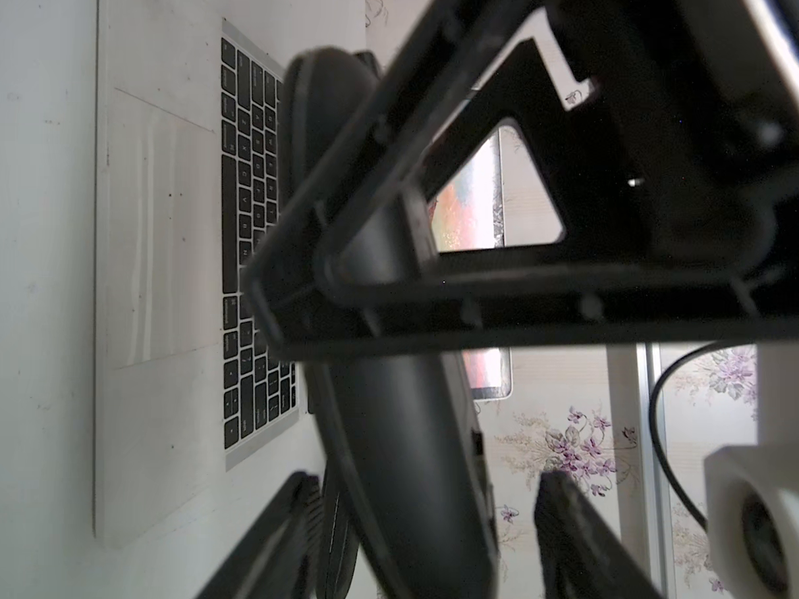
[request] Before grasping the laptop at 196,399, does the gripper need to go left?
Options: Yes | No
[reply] Yes
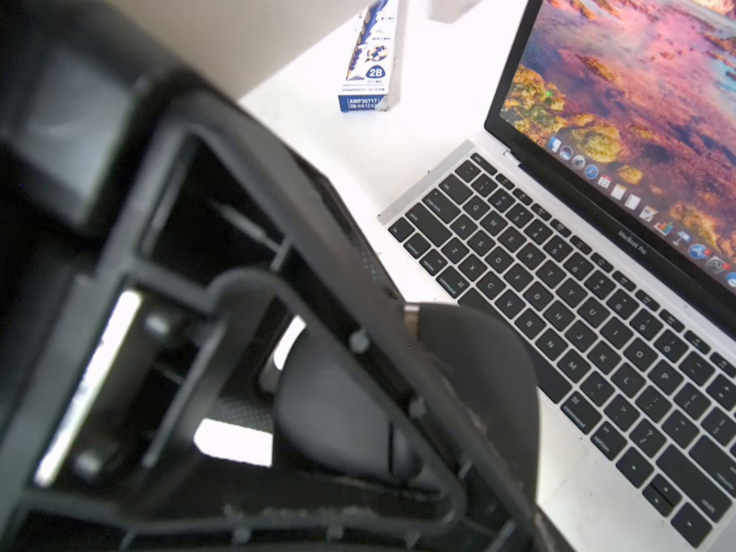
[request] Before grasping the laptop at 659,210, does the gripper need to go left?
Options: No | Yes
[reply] No
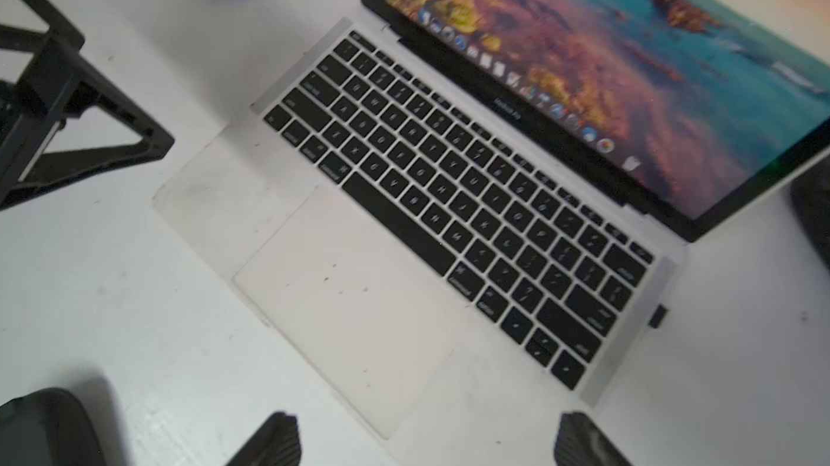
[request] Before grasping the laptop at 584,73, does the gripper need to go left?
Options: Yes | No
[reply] No
